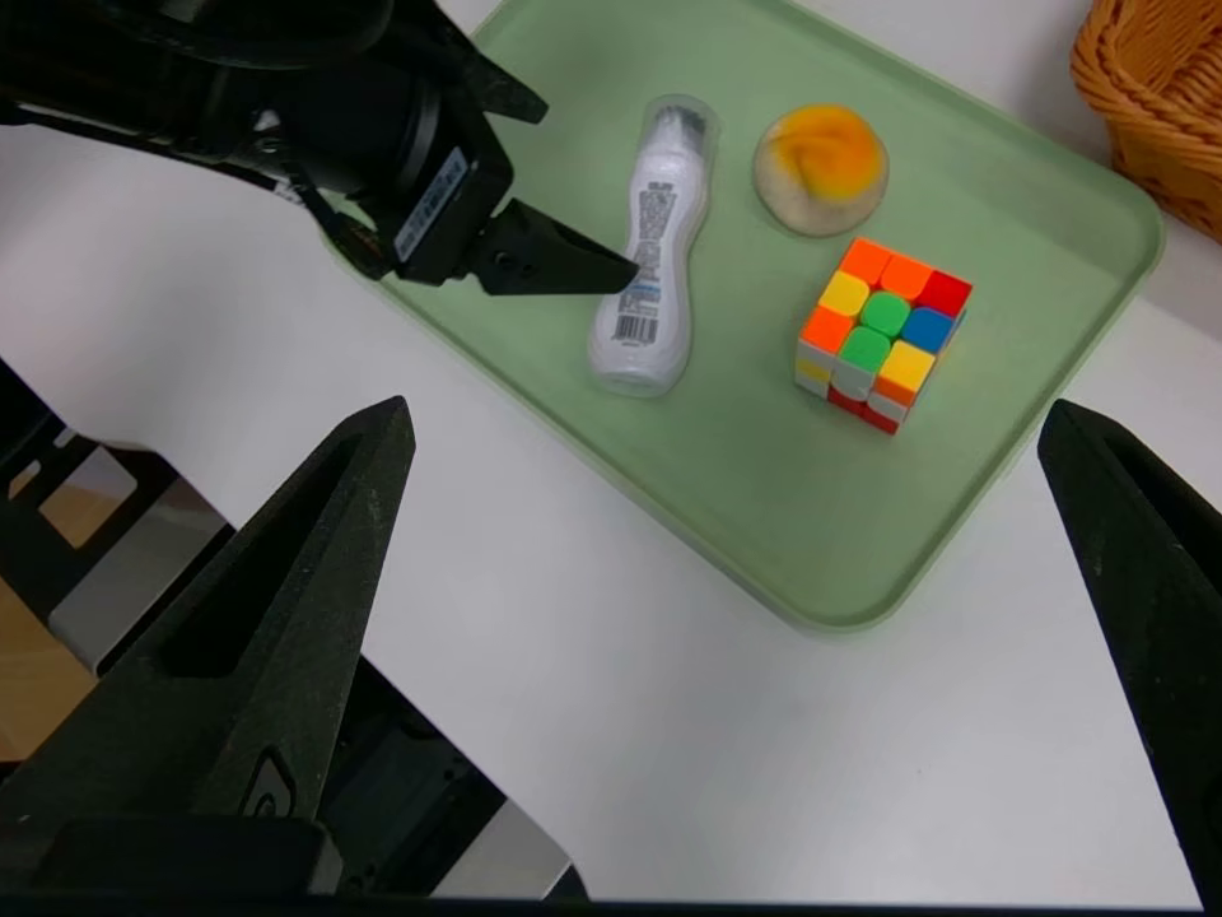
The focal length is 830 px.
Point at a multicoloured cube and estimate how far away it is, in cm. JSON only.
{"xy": [891, 303], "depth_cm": 35.0}
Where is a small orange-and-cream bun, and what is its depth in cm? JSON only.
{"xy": [817, 161], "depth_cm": 39.4}
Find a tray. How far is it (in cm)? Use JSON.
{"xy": [817, 504], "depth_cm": 38.8}
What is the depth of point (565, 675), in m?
0.385
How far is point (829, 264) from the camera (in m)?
0.420
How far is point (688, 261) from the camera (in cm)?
43.2
